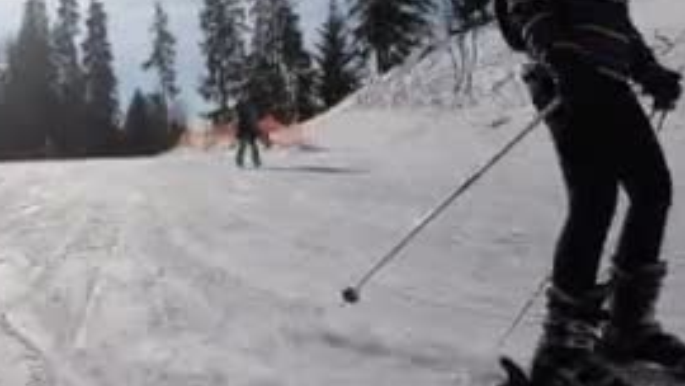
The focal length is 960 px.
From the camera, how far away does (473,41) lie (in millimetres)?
34652

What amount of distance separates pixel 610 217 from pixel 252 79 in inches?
2101

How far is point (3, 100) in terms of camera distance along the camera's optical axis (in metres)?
77.4

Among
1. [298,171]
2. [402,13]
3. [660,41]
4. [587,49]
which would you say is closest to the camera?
[587,49]

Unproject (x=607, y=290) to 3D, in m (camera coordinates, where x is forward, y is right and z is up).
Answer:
(3.07, 0.86, -0.32)

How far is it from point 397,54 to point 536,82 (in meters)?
45.5

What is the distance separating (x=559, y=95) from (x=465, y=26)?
1445 inches

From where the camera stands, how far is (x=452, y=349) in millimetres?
3734

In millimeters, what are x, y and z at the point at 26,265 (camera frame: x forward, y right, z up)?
(5937, -1831, -412)

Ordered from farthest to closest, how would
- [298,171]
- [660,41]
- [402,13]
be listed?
[402,13] → [660,41] → [298,171]

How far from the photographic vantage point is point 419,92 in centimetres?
3204

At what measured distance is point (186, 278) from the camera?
5500 mm

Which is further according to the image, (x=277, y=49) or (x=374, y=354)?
(x=277, y=49)

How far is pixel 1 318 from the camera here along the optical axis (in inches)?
176

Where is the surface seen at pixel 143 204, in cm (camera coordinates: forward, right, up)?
(965, -191, -10)

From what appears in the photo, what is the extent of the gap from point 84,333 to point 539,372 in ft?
6.73

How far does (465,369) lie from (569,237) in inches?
28.3

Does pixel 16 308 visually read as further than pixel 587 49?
Yes

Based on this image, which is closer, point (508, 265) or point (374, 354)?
point (374, 354)

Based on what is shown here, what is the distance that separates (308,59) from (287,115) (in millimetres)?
3804

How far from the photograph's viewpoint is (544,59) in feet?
9.84

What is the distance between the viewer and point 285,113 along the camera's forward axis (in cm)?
5428

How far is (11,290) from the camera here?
5125mm
